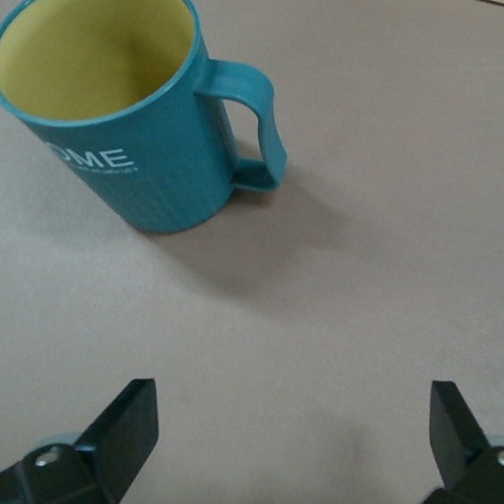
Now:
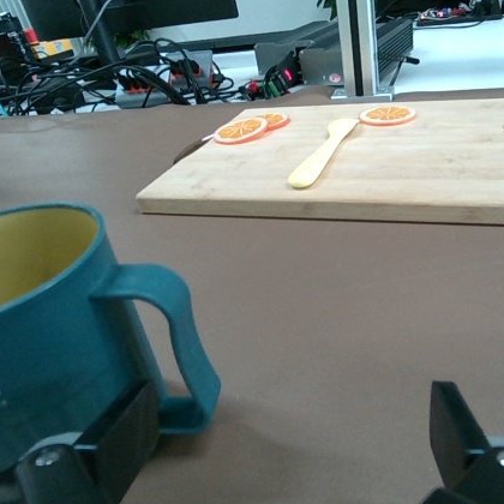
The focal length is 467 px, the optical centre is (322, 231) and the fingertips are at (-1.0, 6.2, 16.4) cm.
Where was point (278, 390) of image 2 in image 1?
[332, 162]
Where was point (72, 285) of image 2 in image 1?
[182, 87]
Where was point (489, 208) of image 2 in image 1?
out of view
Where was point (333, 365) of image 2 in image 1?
[381, 148]
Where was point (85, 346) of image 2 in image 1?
[190, 131]
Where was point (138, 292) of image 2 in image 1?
[233, 94]
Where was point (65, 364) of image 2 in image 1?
[177, 144]
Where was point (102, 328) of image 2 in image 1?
[201, 115]
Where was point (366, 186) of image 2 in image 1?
out of view
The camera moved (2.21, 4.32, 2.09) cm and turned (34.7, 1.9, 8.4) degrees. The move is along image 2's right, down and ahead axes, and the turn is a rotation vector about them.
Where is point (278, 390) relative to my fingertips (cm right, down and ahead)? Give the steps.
Same point in image 1: (332, 162)
Lens distortion: small
With the camera's turn undone = (332, 162) rotated by (-34.7, -1.9, -8.4) degrees = (328, 461)
Disparity in y = 461 − 390 = 71 px
Pixels from centre = 461 − 231 = 230 px
Depth = (focal length × move down − pixels from centre × move ahead) / disparity = (467 × 4.32 − 230 × 2.09) / 71 = (2017.44 − 480.7) / 71 = 1536.74 / 71 = 21.6 cm
Right of the camera = (x − centre x) × depth / focal length = (278 − 322) × 21.6 / 467 = -2.0 cm
Down from the camera = (y − centre y) × depth / focal length = (390 − 231) × 21.6 / 467 = 7.4 cm
From the fingertips = (right, down, depth) − fingertips = (-2.0, 7.4, 21.6) − (-1.0, 6.2, 16.4) = (-1.0, 1.2, 5.2) cm
Would closing now pinch that exact spot? no
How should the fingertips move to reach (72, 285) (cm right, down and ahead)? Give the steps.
Same point in image 1: (182, 87)
Lens distortion: small
With the camera's turn undone = (182, 87) rotated by (-34.7, -1.9, -8.4) degrees = (164, 402)
Disparity in y = 402 − 285 = 117 px
Pixels from centre = 402 − 231 = 171 px
Depth = (focal length × move down − pixels from centre × move ahead) / disparity = (467 × 4.32 − 171 × 2.09) / 117 = (2017.44 − 357.39) / 117 = 1660.05 / 117 = 14.2 cm
Right of the camera = (x − centre x) × depth / focal length = (72 − 322) × 14.2 / 467 = -7.6 cm
Down from the camera = (y − centre y) × depth / focal length = (285 − 231) × 14.2 / 467 = 1.6 cm
From the fingertips = (right, down, depth) − fingertips = (-7.6, 1.6, 14.2) − (-1.0, 6.2, 16.4) = (-6.6, -4.6, -2.2) cm
Would closing now pinch that exact spot? no
